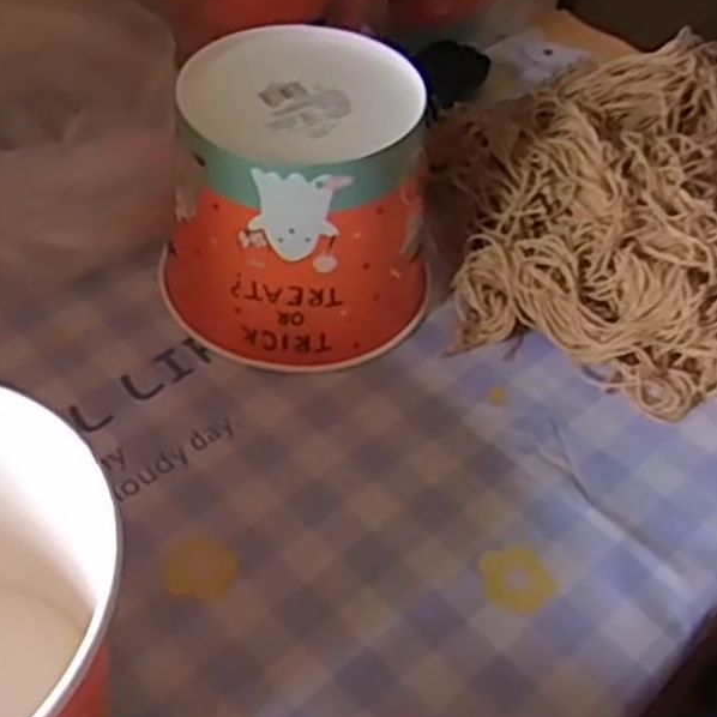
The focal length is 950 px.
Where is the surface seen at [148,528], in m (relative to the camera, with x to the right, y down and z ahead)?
(-0.102, 0.081, 0.462)

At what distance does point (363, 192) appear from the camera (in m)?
0.48

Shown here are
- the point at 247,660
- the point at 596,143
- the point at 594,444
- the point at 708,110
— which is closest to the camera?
the point at 247,660

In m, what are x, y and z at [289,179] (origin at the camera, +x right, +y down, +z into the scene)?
(-0.034, -0.087, 0.456)

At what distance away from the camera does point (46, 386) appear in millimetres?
522

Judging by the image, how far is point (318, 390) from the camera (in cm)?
53.9

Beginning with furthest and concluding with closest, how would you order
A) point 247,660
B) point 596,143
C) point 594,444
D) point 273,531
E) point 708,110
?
point 708,110
point 596,143
point 594,444
point 273,531
point 247,660

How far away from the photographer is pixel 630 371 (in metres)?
0.54

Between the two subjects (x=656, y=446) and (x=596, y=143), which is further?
(x=596, y=143)

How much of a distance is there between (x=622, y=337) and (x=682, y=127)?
0.20 m

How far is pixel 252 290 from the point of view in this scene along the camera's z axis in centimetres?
50.9

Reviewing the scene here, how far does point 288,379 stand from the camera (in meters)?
0.54

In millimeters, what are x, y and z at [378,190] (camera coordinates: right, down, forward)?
(10, -87, 484)

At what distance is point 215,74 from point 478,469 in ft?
0.83

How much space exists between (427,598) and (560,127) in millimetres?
310

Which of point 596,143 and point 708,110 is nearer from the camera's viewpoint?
point 596,143

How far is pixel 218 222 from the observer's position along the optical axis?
1.606ft

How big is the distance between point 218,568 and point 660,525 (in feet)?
0.72

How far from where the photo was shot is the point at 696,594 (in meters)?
0.47

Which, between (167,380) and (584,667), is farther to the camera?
(167,380)

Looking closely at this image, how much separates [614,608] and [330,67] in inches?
12.22

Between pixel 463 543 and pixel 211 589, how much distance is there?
0.408 feet

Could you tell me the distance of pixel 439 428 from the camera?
525 mm
